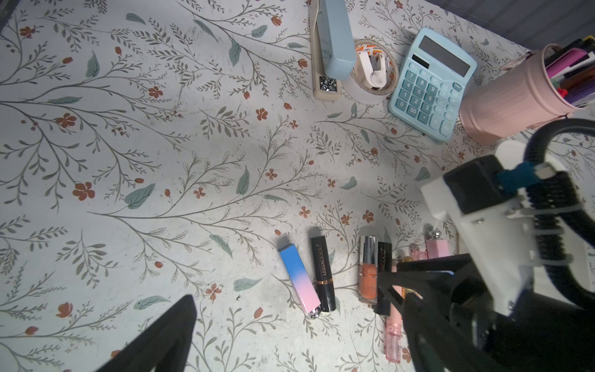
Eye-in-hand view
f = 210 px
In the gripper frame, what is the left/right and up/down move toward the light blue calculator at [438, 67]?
right by 24 cm, up by 10 cm

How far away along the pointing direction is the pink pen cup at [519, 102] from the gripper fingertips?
25 cm

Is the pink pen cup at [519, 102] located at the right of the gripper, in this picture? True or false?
true

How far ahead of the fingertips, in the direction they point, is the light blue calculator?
33 cm

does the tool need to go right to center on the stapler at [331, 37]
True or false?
true

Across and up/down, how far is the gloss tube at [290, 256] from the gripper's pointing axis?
left by 1 cm, down by 8 cm

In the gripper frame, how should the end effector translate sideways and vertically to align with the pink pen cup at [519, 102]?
right by 32 cm, up by 5 cm

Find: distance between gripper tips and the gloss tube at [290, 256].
14 cm

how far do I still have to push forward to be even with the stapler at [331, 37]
24 cm

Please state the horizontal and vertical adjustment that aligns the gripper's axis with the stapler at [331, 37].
right by 4 cm, up by 12 cm

